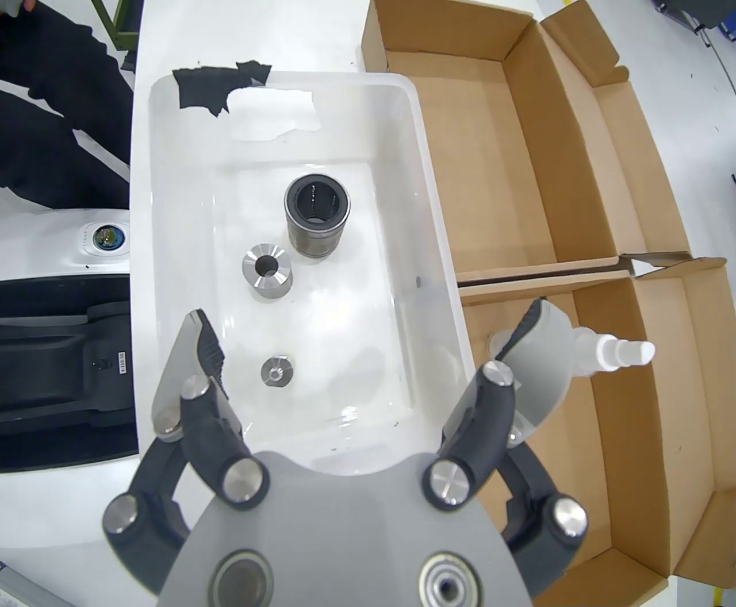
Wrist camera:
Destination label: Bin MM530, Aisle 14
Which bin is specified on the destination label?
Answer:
The destination label specifies bin MM530.
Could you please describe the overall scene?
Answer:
A two-fingered gripper is viewed from above, reaching toward a white work surface that holds a shallow plastic bin with three metal parts inside. Open cardboard boxes stand to the right, one of which contains a white bottle. A person in dark trousers is partly visible at the upper left.
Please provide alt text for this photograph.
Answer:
A robotic gripper is positioned above a white plastic bin of metal parts, beside open cardboard boxes.
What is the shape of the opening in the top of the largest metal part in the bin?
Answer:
The opening is circular.
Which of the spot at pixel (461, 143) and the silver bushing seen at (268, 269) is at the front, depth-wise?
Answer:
Looks like the silver bushing seen at (268, 269).
